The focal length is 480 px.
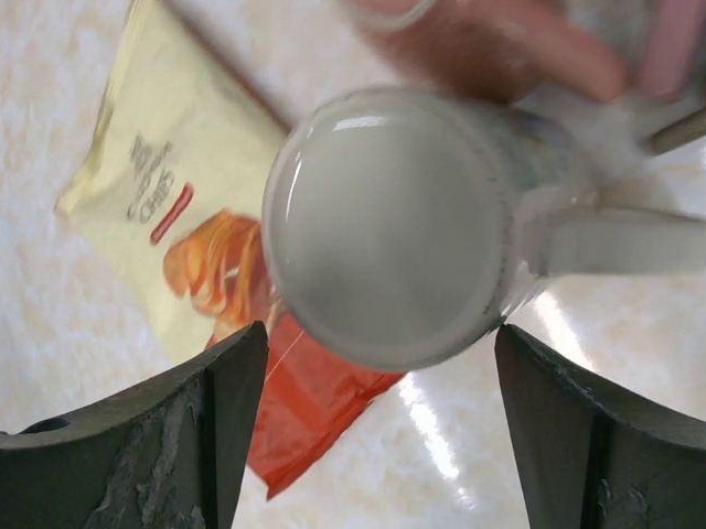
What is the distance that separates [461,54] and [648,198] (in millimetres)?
112

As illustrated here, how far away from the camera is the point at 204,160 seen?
30.6 centimetres

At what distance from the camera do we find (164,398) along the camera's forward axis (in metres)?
0.089

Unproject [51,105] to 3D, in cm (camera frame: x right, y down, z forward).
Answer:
(-25.2, -13.4, 42.1)

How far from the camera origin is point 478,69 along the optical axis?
0.587 ft

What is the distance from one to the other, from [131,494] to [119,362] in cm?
40.3

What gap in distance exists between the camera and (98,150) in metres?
0.368

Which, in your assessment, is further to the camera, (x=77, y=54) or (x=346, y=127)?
(x=77, y=54)

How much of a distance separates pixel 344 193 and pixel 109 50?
0.333 m

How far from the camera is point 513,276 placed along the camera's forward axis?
0.381 feet

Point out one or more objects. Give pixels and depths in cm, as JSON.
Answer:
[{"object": "pale grey-white mug", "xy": [394, 226], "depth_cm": 12.5}]

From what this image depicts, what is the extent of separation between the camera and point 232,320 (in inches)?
12.41

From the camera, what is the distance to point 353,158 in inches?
4.97

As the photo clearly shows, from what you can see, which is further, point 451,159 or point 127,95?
point 127,95

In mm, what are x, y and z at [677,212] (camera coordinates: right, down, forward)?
(144, -23, 199)

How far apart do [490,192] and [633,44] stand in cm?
14.8

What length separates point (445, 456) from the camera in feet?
0.920

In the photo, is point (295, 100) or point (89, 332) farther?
point (89, 332)
